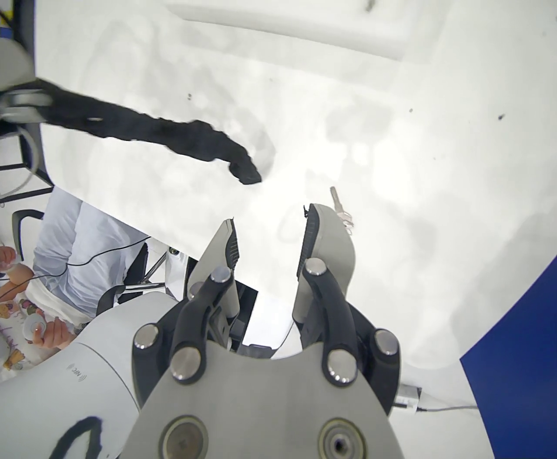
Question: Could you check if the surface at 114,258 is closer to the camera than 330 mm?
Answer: No.

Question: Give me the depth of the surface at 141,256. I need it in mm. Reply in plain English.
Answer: The distance from the camera to the surface at 141,256 is 748 mm.

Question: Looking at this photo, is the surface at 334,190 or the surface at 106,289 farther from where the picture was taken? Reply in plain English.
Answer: Of the surface at 334,190 and the surface at 106,289, the one sitting further away is the surface at 106,289.

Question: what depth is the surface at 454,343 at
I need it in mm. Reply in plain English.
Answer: Measured from the camera, the surface at 454,343 is 292 mm away.

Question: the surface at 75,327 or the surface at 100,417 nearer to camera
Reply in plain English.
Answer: The surface at 75,327 and the surface at 100,417 differ in depth, and the closer of them is the surface at 100,417.

